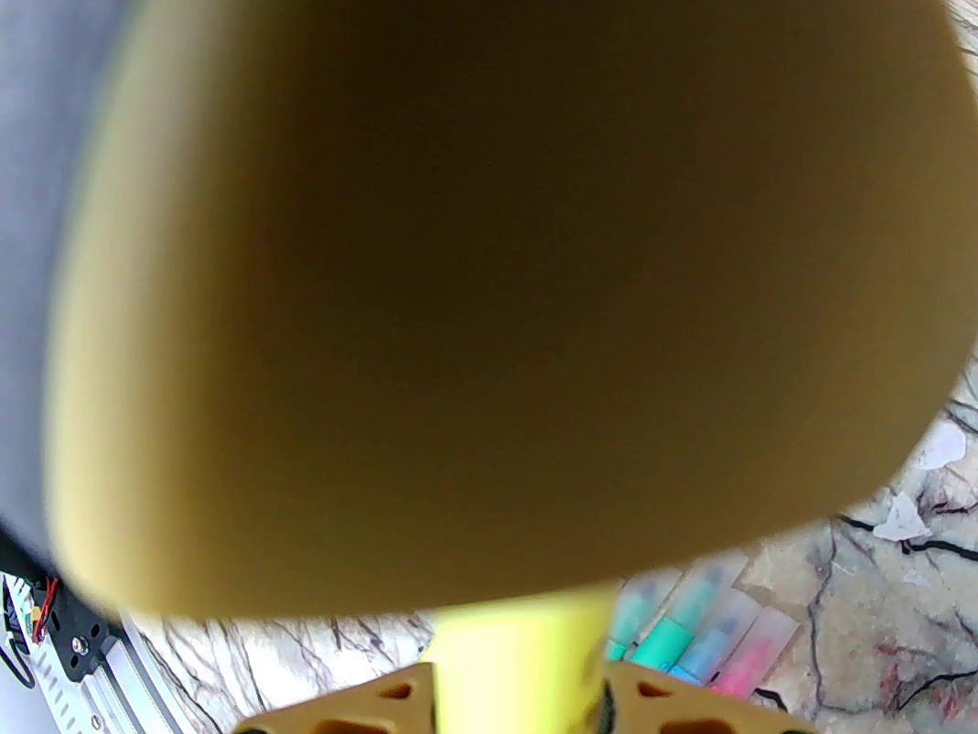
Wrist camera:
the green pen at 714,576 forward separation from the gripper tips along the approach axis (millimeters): 90
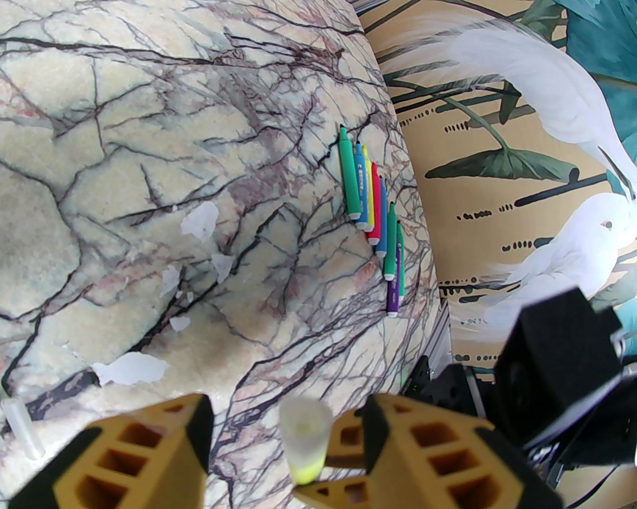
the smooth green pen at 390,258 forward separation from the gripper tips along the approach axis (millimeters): 319
